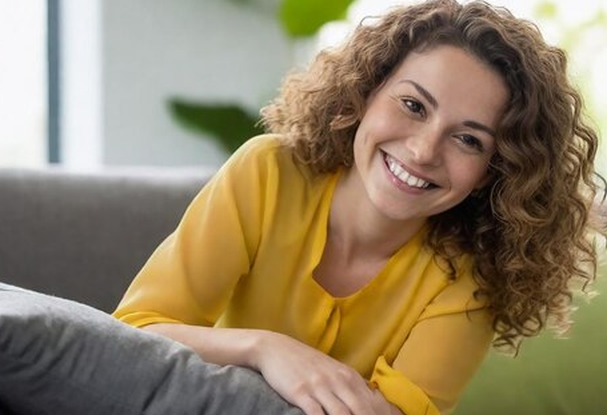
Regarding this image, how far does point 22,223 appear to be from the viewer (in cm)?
218

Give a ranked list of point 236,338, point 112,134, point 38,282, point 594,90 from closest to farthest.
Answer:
point 236,338 < point 38,282 < point 112,134 < point 594,90

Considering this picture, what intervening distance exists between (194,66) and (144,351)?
172 centimetres

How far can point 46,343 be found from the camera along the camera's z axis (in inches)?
54.2

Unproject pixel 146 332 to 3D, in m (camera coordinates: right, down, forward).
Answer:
(-0.19, 0.15, 1.47)

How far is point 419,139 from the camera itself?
1683 mm

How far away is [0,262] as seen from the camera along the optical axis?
2148 mm

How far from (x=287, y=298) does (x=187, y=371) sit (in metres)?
0.45

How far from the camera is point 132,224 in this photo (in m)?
2.25

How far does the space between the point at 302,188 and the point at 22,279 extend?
1.92 feet

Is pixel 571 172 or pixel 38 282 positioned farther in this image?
pixel 38 282

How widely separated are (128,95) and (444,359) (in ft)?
4.91

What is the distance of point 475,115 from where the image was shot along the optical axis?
1.69m

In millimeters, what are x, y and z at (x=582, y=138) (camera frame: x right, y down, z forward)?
(405, -101, 1789)

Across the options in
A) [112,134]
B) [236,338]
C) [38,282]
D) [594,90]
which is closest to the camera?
[236,338]

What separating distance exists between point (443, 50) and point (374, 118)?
0.45ft

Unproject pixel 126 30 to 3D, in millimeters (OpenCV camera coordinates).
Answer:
(-432, -432, 3004)

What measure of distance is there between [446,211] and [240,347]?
47 centimetres

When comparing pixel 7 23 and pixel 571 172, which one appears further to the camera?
pixel 7 23

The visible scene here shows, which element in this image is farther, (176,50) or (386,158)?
(176,50)

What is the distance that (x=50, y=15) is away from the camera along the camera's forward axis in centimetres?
323

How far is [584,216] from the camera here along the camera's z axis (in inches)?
71.7

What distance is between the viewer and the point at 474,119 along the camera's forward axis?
1.69 metres
